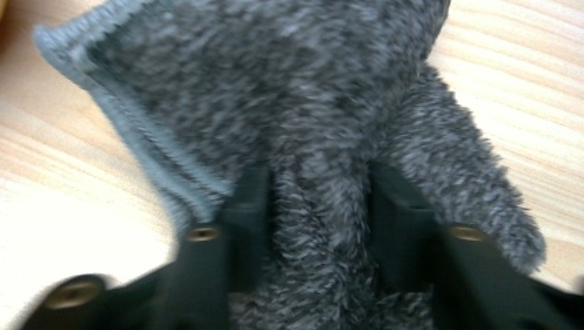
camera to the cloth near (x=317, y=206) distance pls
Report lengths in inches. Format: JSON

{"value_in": 3.5}

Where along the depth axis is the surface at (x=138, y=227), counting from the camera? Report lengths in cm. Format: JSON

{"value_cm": 11.3}

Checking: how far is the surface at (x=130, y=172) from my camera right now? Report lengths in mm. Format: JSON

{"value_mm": 116}

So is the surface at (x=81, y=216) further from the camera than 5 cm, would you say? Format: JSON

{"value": true}

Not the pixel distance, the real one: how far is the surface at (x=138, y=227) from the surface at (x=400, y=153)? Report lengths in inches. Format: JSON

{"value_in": 3.9}

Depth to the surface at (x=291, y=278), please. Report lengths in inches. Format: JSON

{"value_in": 3.4}

